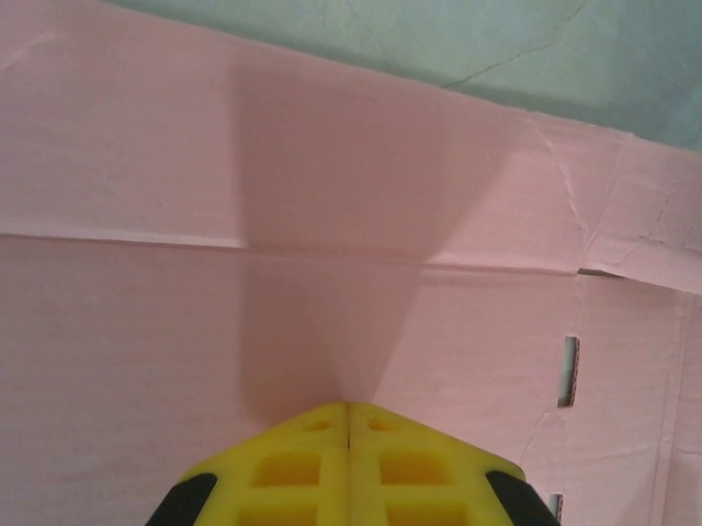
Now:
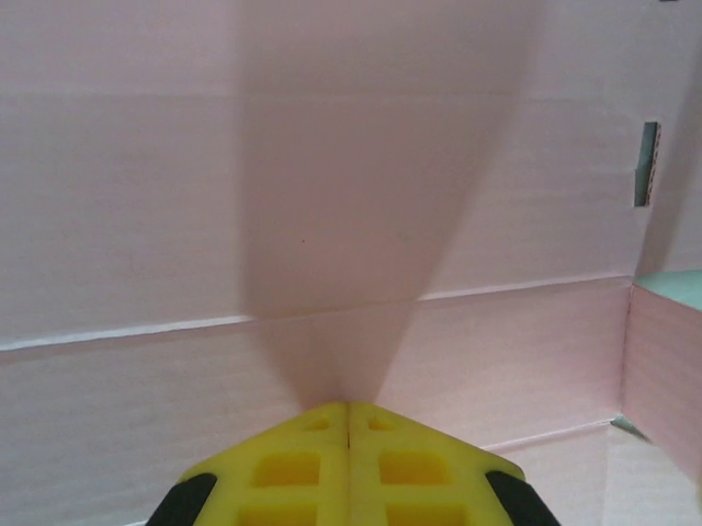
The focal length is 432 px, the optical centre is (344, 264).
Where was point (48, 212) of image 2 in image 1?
out of view
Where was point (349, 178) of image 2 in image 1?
out of view
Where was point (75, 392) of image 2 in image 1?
out of view
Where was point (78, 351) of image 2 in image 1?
out of view
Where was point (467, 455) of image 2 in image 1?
on the gripper
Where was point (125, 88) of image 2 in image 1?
out of view
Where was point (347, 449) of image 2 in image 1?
on the gripper
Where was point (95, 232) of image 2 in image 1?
out of view
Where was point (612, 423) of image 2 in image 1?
out of view
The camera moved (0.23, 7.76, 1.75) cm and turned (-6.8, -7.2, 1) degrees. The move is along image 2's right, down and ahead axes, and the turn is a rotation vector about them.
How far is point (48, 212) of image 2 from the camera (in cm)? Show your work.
Match in image 1: out of view, so can't triangulate
Depth ≈ 7.4 cm
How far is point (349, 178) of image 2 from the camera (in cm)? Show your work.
Match in image 1: out of view, so can't triangulate
Depth ≈ 8.7 cm
